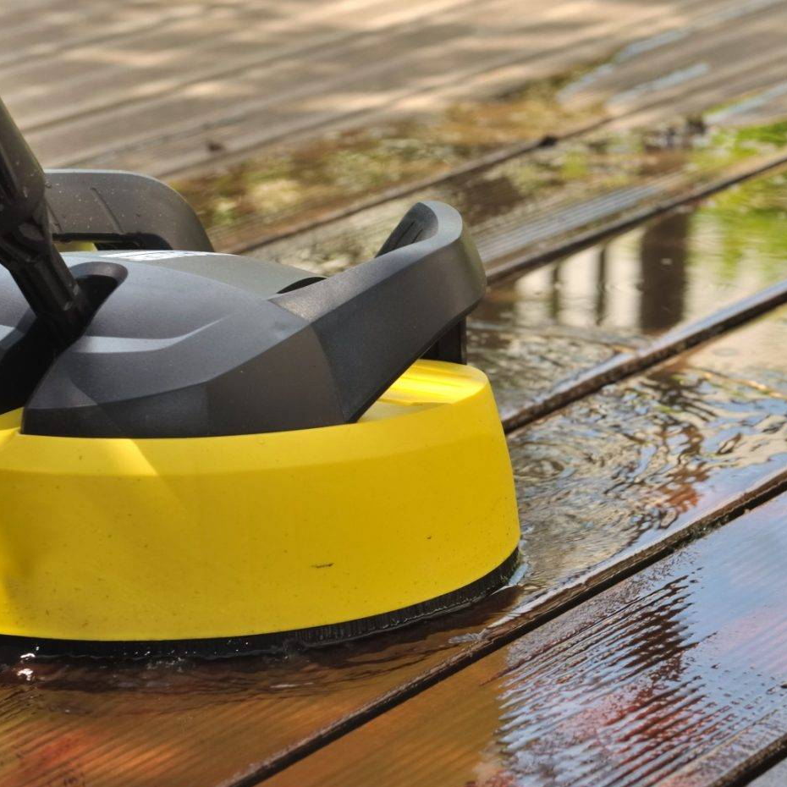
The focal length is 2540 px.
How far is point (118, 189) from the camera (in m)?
1.070
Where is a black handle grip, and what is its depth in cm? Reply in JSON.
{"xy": [393, 305], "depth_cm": 93.5}
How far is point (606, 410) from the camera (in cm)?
117.0
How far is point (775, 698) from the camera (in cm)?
89.7
